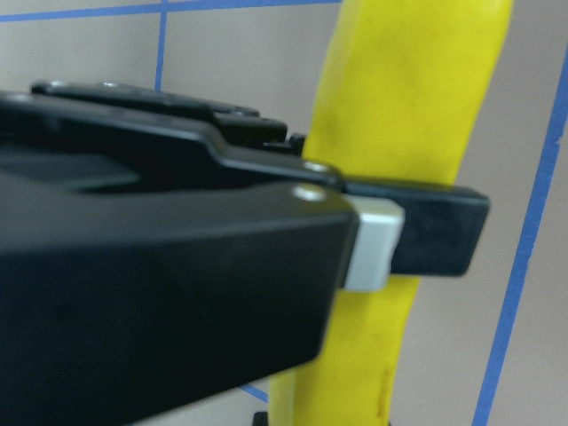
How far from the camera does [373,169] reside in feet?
0.305

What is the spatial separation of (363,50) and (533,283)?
284 millimetres

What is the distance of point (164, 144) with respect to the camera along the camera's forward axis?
0.078m

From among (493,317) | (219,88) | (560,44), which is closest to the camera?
(560,44)

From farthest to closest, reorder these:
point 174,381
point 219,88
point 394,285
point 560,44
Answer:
point 219,88 → point 560,44 → point 394,285 → point 174,381

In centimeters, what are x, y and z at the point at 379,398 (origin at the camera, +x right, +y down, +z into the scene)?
(2.7, 5.4, 11.8)

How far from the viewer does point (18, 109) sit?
0.076 meters

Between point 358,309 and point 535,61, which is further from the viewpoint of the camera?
point 535,61

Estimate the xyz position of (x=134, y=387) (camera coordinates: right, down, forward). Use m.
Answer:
(-0.021, 0.025, 0.057)

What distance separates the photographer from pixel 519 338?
30.7 centimetres

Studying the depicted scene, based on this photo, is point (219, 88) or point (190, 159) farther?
point (219, 88)

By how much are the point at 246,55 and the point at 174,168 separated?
1.201 ft

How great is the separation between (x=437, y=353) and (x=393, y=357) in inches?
10.06

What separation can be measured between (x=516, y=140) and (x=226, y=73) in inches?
11.02

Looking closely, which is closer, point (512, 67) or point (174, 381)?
point (174, 381)

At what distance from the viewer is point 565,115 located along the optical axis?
11.04 inches

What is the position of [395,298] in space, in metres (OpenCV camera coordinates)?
(0.030, 0.023, 0.110)

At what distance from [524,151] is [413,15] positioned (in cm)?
25.8

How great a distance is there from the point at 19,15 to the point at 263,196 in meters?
0.749

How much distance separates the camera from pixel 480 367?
323 millimetres

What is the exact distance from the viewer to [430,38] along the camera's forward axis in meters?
0.084

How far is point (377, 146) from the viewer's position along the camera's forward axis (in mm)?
91

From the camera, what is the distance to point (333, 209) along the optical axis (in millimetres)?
69
